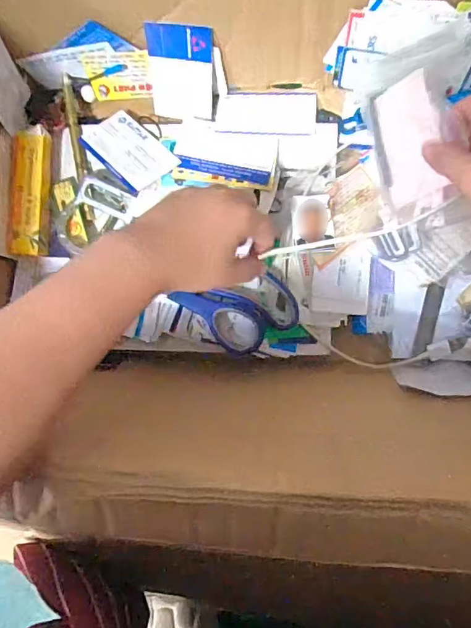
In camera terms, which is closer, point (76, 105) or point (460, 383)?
point (460, 383)

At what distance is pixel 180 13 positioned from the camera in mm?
386

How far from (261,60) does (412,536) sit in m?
0.39

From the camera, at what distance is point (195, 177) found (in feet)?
1.40

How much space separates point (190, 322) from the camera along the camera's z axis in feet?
1.40

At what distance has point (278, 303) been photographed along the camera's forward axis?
42.9 cm

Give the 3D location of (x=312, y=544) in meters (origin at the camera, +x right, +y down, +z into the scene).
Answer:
(0.037, 0.111, 0.236)

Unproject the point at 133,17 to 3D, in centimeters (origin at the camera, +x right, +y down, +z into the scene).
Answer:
(-8.1, -23.7, 39.3)

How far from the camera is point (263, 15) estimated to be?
1.252 ft

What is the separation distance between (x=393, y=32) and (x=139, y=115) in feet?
0.76

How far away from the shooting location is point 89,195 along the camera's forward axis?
1.483ft

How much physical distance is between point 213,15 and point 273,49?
6.0cm

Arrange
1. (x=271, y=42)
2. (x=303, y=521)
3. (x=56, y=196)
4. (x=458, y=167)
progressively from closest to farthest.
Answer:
1. (x=303, y=521)
2. (x=458, y=167)
3. (x=271, y=42)
4. (x=56, y=196)

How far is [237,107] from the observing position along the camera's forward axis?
0.46 m

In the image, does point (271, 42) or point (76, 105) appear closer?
point (271, 42)

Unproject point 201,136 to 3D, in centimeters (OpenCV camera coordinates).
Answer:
(-3.0, -15.8, 43.9)

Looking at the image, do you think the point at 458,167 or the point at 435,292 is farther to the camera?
the point at 435,292

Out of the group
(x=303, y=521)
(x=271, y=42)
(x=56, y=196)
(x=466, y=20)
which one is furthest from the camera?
(x=56, y=196)

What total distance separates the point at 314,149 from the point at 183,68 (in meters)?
0.13

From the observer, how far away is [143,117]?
458 millimetres

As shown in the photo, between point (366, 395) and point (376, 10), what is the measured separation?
29.3 centimetres

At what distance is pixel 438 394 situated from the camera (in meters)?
0.39

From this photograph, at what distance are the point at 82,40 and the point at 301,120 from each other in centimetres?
19.7
